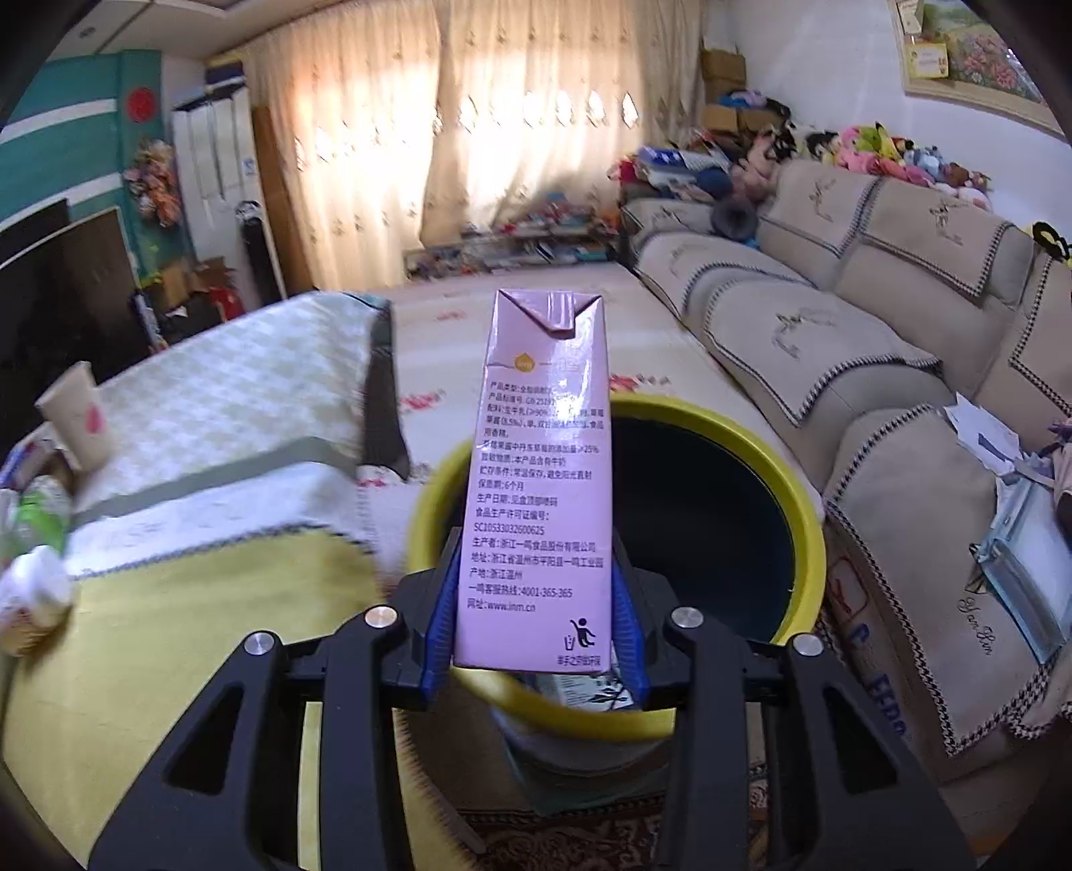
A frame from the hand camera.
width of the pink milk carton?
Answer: 3.9 cm.
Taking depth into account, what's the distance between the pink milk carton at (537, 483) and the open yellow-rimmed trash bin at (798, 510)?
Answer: 18.2 cm.
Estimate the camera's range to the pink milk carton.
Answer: 11.0 cm.
